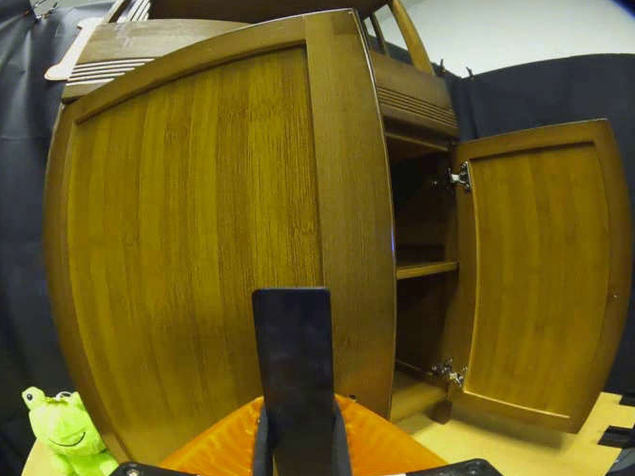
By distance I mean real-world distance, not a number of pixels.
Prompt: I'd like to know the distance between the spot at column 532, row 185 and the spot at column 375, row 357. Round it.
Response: 37 cm

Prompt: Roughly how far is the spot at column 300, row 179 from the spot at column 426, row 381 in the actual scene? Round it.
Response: 56 cm

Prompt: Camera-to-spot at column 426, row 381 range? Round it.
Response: 52 cm

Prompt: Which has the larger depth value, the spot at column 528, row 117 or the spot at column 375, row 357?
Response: The spot at column 528, row 117

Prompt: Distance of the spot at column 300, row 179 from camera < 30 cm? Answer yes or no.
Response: Yes

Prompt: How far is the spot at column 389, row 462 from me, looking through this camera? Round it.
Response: 7 cm

